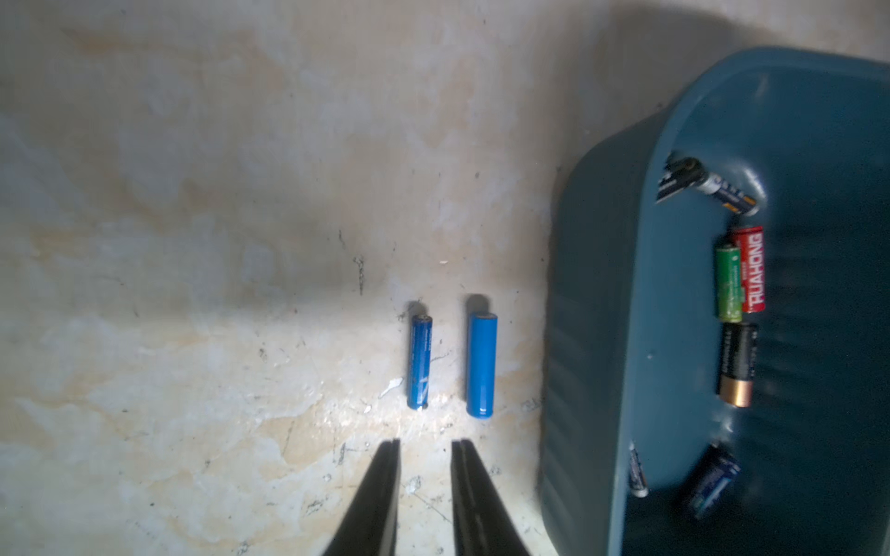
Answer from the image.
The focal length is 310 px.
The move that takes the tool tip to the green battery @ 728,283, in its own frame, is 16.9 cm right, 0.5 cm up and 9.6 cm forward.
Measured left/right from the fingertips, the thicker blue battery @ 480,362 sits 2.2 cm right.
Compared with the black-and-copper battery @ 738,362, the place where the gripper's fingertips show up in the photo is lower.
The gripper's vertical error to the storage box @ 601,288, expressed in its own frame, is 3.1 cm up.
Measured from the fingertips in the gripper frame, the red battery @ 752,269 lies 18.0 cm right, 1.2 cm up and 9.7 cm forward.
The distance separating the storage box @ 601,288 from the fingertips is 8.2 cm.
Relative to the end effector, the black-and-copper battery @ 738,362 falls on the right.
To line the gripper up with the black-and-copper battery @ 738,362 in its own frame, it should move 18.1 cm right and 3.8 cm down.
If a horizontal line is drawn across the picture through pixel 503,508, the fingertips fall above it.
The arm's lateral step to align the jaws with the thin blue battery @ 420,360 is 0.7 cm left.
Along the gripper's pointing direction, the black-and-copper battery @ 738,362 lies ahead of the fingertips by 8.2 cm.
